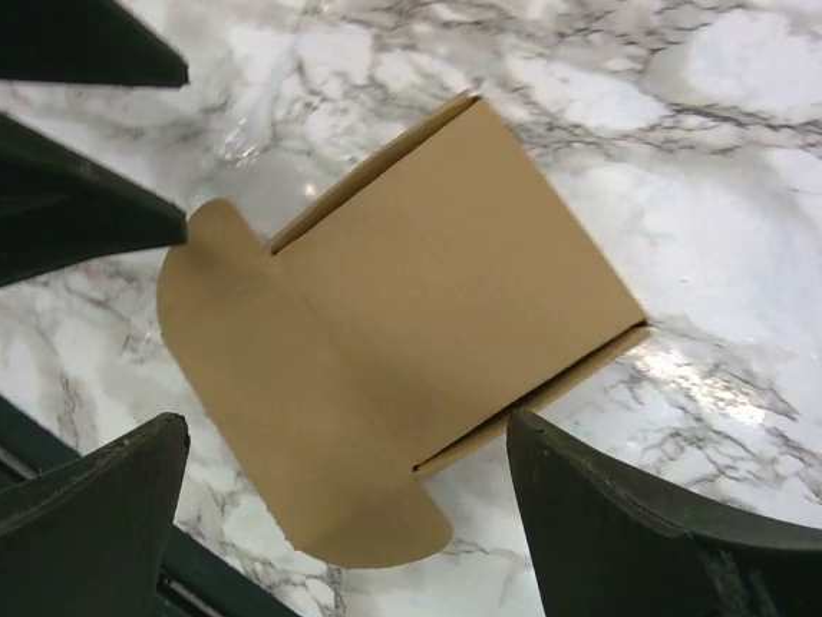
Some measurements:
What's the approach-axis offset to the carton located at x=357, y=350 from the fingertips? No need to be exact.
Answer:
2 inches
